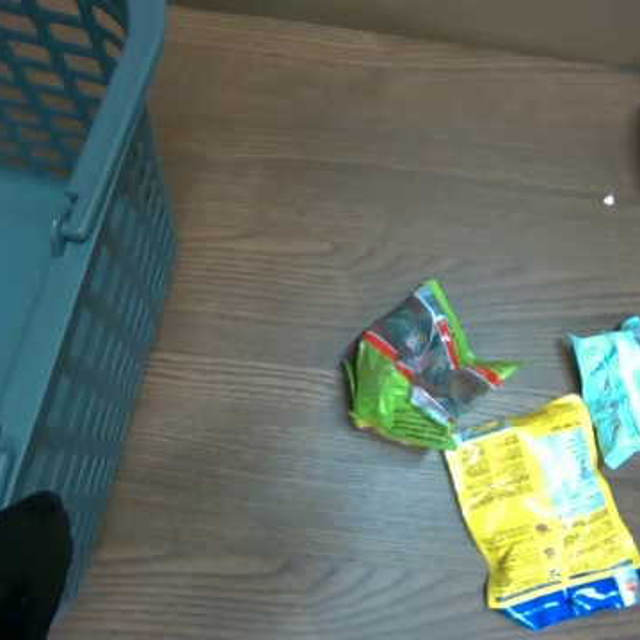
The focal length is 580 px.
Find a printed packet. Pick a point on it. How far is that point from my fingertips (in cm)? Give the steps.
Where the fingertips would meet: at (360, 525), depth ≈ 9.5 cm
Printed packet: at (420, 379), depth ≈ 47.3 cm
Ahead = object depth - fingertip depth = 47.3 - 9.5 = 37.8 cm
Right of the fingertips ≈ 4.5 cm
Down from the fingertips ≈ 1.4 cm
Total distance = √(ahead² + right² + down²) = √(37.8² + 4.5² + 1.4²) = 38.1 cm
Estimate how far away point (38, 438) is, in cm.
23.6
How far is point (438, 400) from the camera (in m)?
0.470
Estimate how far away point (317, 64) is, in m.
0.609
